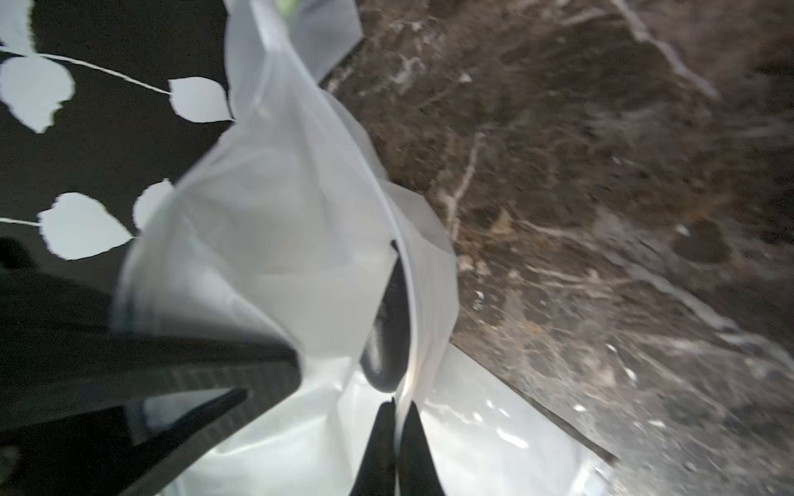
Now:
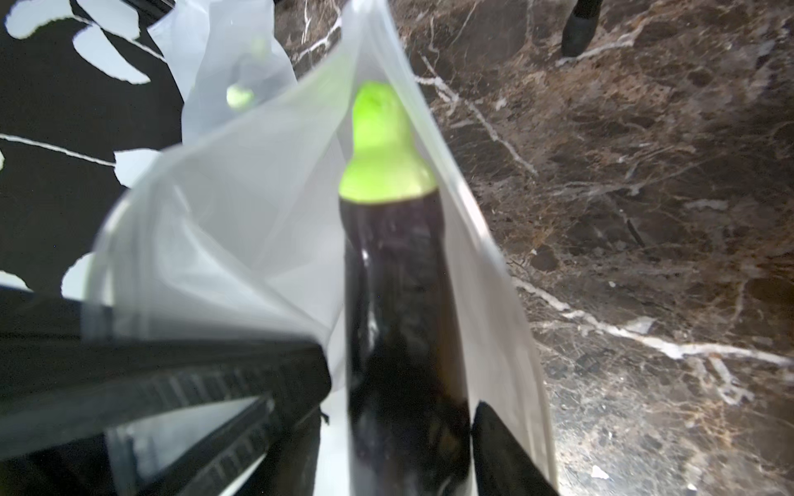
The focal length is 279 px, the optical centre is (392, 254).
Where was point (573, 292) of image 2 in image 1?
[751, 305]
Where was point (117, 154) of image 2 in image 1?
[171, 82]
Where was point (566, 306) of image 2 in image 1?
[729, 324]
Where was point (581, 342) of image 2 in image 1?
[748, 385]
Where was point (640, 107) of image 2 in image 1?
out of view
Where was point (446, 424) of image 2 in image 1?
moved
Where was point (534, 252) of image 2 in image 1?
[682, 230]
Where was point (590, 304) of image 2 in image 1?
[783, 329]
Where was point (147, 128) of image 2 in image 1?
[199, 53]
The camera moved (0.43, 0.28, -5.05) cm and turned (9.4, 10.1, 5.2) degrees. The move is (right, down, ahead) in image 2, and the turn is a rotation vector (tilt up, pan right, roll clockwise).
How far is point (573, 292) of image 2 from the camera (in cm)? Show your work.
Same point in image 1: (751, 305)
Lens distortion: small
Without the rotation = (751, 305) rotated by (-9.4, -10.1, -5.2) degrees = (656, 314)
Shift in x = 656 − 573 = 83 px
Pixels from centre = 656 − 392 = 264 px
Depth = (focal length × move right − pixels from centre × move ahead) ÷ shift = (279 × 0.43 − 264 × (-5.05)) ÷ 83 = (119.97 − (-1333.2)) ÷ 83 = 1453.17 ÷ 83 = 17.5 cm
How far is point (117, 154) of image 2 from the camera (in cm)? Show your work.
Same point in image 1: (171, 82)
Lens distortion: small, but non-square pixels can throw off triangulation
Depth by eye ≈ 47.3 cm
